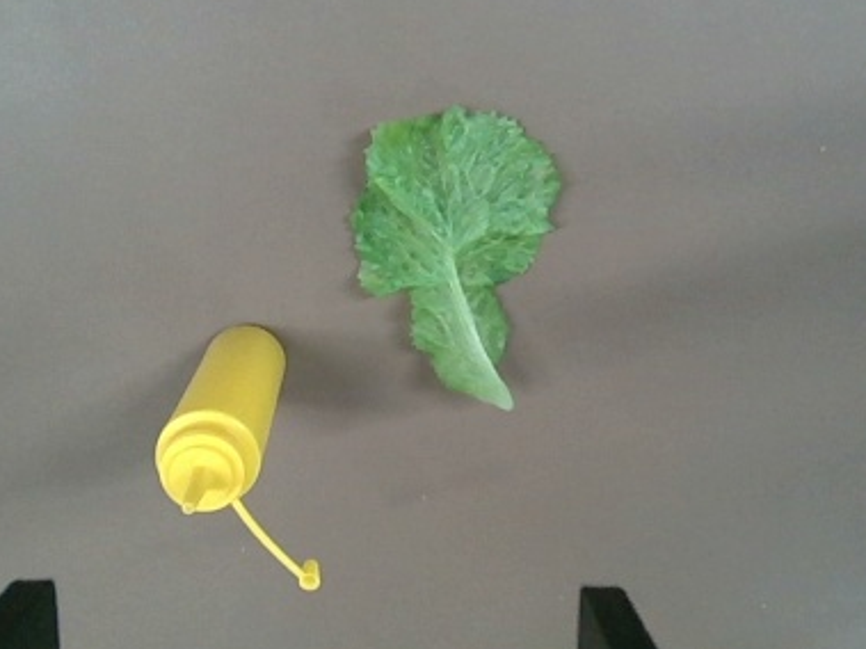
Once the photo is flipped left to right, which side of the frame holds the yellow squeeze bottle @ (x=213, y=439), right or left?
Right.
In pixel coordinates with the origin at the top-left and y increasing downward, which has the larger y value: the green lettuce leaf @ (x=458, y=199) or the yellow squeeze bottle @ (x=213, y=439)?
The yellow squeeze bottle.
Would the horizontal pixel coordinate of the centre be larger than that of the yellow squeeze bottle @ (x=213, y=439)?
Yes.
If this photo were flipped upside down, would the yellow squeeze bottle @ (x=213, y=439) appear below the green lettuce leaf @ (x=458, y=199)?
No.
